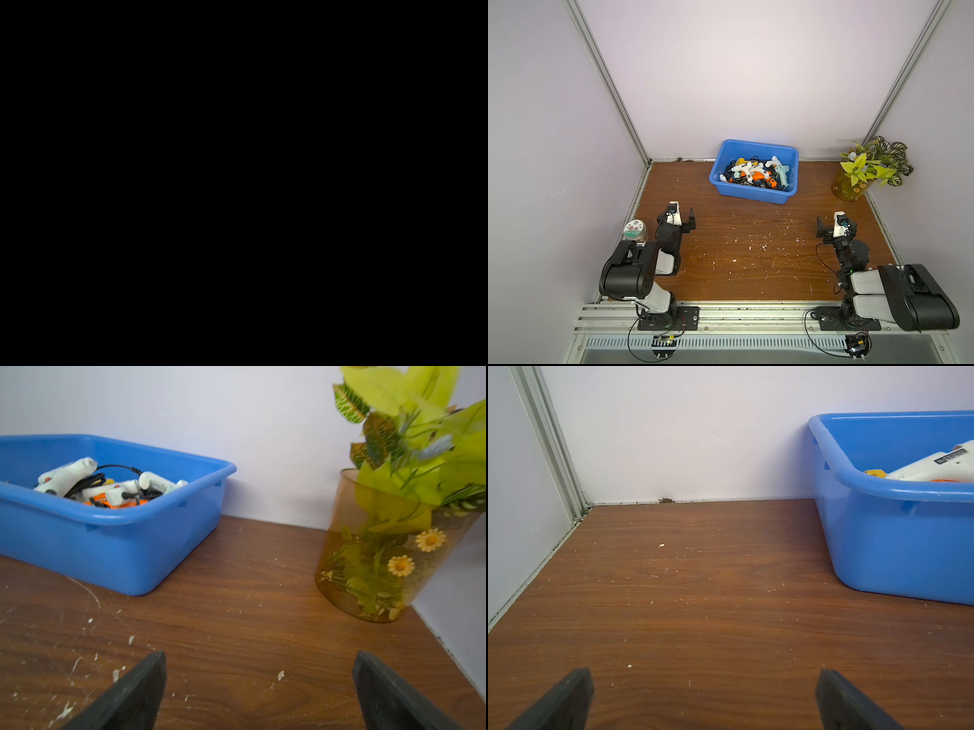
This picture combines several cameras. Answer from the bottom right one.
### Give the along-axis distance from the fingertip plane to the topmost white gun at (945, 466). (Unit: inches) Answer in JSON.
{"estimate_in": 7.8}

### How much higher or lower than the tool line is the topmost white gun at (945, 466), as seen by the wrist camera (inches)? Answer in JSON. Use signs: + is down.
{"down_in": -1.5}

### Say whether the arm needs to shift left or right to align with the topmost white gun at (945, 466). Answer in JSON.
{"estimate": "right"}

